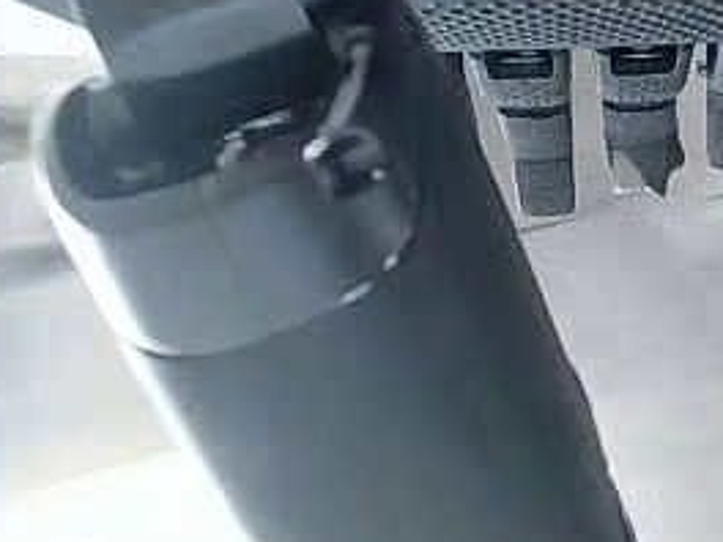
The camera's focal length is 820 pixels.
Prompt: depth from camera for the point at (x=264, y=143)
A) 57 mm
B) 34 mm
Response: A

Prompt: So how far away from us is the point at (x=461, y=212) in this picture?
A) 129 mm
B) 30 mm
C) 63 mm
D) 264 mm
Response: C

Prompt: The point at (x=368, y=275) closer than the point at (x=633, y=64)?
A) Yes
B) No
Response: A

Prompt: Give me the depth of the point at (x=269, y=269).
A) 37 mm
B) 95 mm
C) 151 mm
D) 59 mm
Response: D

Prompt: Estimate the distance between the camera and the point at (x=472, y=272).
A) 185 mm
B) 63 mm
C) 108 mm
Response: B

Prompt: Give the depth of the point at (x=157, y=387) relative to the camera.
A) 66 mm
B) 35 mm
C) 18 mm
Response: A

